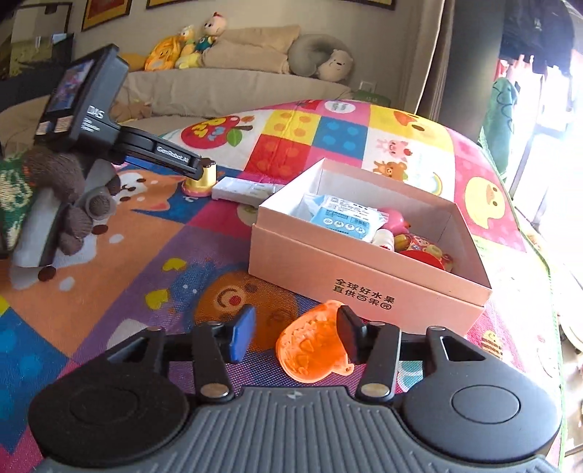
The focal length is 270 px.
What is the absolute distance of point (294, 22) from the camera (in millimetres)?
1055

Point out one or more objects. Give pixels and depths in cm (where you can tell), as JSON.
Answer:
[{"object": "gold toy", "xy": [202, 182]}, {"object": "box", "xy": [364, 273], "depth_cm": 19.2}, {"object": "orange shell-shaped toy", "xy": [312, 346]}, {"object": "blue packet", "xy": [343, 217], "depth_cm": 25.8}]

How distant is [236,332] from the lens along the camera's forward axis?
9.7 cm

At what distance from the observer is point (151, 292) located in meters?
0.197

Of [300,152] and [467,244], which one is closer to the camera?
[467,244]

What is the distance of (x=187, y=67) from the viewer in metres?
1.125

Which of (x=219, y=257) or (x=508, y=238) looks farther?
(x=508, y=238)

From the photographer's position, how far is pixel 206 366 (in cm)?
6.5

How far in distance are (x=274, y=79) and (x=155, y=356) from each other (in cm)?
127.5

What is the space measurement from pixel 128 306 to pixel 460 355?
0.704ft

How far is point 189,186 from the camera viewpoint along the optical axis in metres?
0.344

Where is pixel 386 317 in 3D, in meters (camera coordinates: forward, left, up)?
(0.205, -0.073, -0.057)

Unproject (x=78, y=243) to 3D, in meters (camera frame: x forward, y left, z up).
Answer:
(0.148, 0.154, 0.001)

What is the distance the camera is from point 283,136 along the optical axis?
18.89 inches

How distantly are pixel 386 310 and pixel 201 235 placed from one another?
0.196 meters

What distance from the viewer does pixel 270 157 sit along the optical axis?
462 millimetres

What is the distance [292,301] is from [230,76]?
49.53 inches

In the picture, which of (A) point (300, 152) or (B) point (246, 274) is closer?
(B) point (246, 274)
